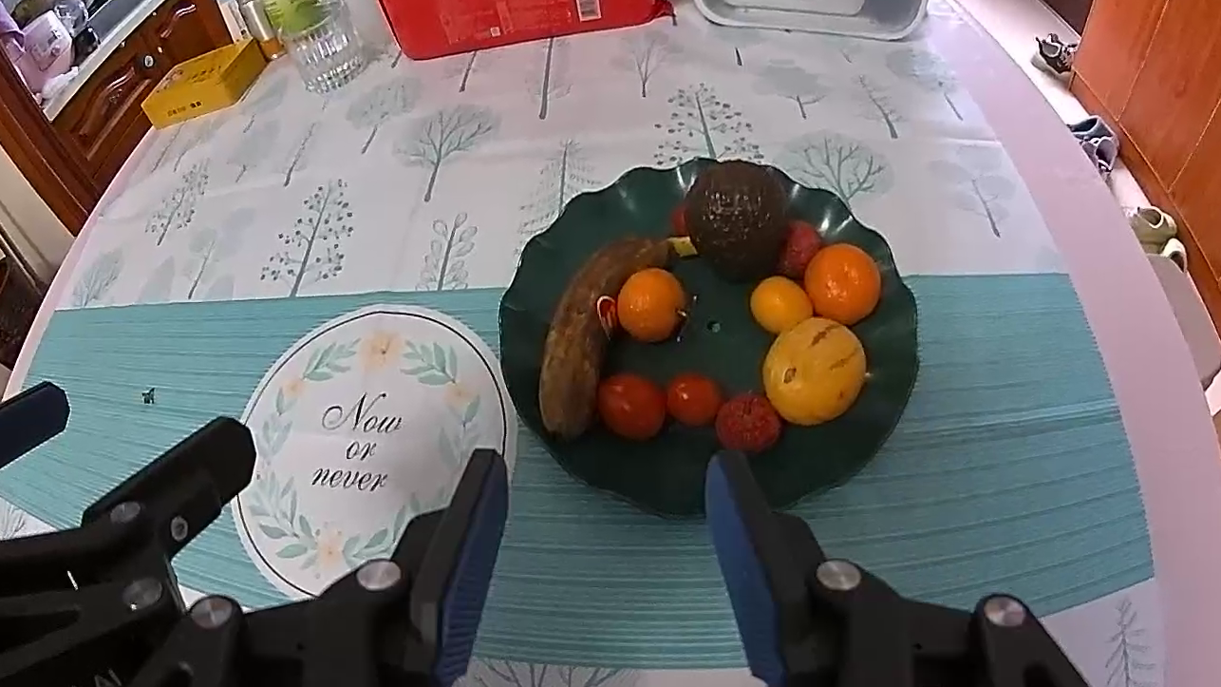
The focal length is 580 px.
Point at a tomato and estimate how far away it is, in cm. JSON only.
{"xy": [632, 407], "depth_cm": 29.0}
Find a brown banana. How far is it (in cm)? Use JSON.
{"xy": [574, 338], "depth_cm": 30.4}
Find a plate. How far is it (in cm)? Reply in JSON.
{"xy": [723, 342], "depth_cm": 32.8}
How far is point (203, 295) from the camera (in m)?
0.416
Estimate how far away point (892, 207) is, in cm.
38.4
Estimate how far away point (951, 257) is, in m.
0.353
